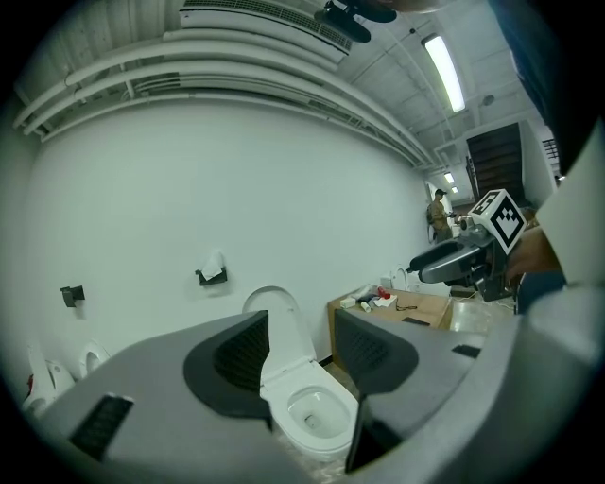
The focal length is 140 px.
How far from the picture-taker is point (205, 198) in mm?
816

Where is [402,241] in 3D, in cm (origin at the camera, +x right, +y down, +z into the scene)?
(152.9, -1.8, 191.2)

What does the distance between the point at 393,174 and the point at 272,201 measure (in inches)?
86.29

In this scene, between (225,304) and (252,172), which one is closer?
(225,304)

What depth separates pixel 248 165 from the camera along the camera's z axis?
0.960 metres

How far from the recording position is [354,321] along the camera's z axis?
0.287ft

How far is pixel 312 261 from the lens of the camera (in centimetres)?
114.6

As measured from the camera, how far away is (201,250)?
0.792 meters

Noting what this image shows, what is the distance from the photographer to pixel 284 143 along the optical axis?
43.82 inches

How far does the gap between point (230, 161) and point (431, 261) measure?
1.206m

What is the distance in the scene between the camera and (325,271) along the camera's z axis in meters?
1.199

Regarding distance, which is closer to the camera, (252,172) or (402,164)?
(252,172)

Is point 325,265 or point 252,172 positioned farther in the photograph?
point 325,265

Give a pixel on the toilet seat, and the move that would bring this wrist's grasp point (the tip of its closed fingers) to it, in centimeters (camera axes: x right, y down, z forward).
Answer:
(283,326), offset (-11.7, 44.6, 66.6)

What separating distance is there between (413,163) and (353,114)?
6.733 feet

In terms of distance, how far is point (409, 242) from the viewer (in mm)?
2065

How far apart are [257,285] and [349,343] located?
94.1 centimetres

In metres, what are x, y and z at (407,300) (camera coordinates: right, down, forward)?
(0.845, 0.457, 0.939)
